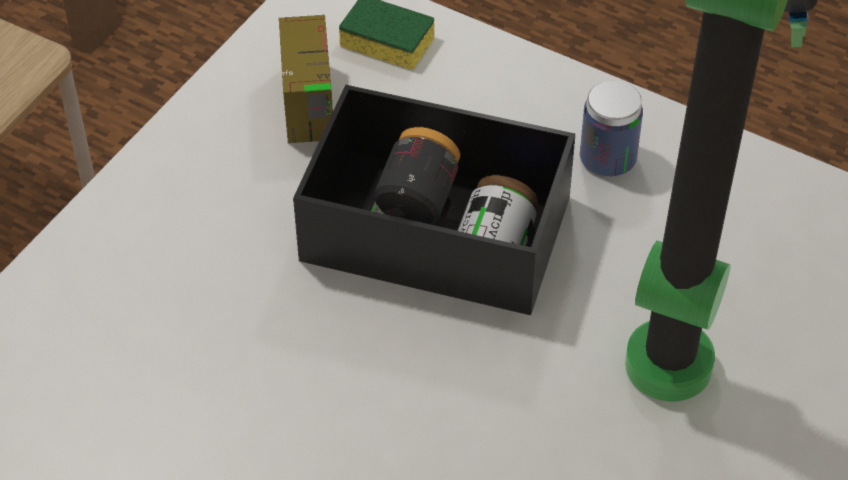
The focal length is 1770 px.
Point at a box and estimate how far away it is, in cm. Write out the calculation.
Pixel: (305, 77)
Endpoints: (302, 16), (310, 141)
Size in pixels = √((310 - 302)² + (141 - 16)²) = 125 px
True size ≈ 17.0 cm
Depth = focal length · true size / size in pixels = 1770 · 17.0 / 125 = 240.7 cm
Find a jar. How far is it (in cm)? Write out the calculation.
Pixel: (611, 128)
Endpoints: (607, 175), (616, 81)
Size in pixels = √((616 - 607)² + (175 - 81)²) = 94 px
True size ≈ 12.4 cm
Depth = focal length · true size / size in pixels = 1770 · 12.4 / 94 = 233.5 cm
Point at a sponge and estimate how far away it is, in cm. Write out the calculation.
Pixel: (387, 32)
Endpoints: (345, 18), (428, 45)
Size in pixels = √((428 - 345)² + (45 - 18)²) = 87 px
True size ≈ 12.2 cm
Depth = focal length · true size / size in pixels = 1770 · 12.2 / 87 = 248.2 cm
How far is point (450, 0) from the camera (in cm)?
390.7
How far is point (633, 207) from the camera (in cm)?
226.7
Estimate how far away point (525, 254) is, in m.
2.071
